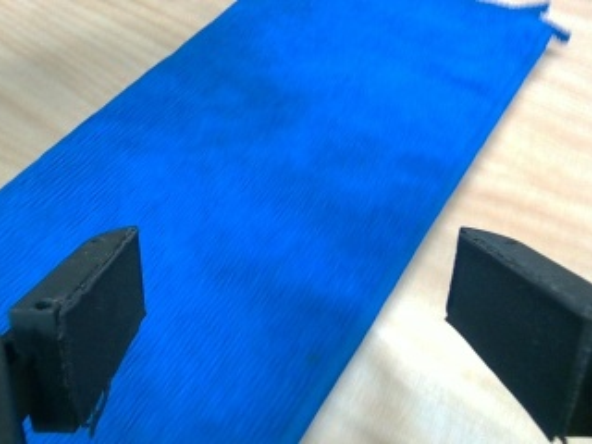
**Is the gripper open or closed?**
Open

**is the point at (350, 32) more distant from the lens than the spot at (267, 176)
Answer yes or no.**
Yes.

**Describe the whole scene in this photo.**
A bright blue, finely ribbed piece of cloth lies flat across a pale surface with a wood-grain look. It runs diagonally from the lower left towards the top right. Parts of the gripper show at the left and right sides of the view.

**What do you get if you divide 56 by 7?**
Dividing 56 by 7 gives 8.

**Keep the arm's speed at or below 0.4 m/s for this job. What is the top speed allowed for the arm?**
0.4 m/s

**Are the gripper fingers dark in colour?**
Yes, they are.

